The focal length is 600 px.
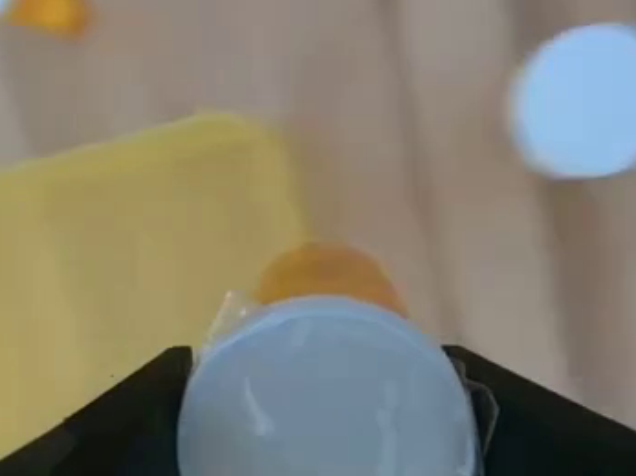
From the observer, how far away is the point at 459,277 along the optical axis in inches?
10.48

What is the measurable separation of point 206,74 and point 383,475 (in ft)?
0.741

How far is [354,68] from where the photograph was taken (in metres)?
0.260

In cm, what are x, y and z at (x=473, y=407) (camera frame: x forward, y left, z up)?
(8.9, -2.3, -2.5)

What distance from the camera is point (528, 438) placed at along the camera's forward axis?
77mm

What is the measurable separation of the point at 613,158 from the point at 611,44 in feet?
0.107

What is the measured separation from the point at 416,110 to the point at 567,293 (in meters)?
0.100

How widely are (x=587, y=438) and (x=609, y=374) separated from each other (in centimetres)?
21.4

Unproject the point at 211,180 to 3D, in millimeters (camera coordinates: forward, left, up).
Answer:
(280, 51, 27)

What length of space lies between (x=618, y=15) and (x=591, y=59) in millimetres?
73

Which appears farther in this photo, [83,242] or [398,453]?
[83,242]

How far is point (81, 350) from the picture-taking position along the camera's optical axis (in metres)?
0.309

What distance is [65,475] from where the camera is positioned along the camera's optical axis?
5.9 cm

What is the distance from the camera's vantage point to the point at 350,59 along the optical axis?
0.853 feet

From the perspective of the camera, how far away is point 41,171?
29.6 cm

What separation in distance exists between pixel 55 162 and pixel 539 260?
23.4cm

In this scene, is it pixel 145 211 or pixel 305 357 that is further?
pixel 145 211

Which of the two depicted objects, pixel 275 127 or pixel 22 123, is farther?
pixel 22 123

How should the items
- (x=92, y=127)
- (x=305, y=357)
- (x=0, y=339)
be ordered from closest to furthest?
(x=305, y=357), (x=92, y=127), (x=0, y=339)

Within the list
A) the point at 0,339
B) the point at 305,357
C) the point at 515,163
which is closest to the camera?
the point at 305,357

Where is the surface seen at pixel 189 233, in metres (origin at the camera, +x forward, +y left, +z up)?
(0.286, 0.063, 0.002)

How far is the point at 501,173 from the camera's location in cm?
25.6

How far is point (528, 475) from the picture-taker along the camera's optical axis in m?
0.077
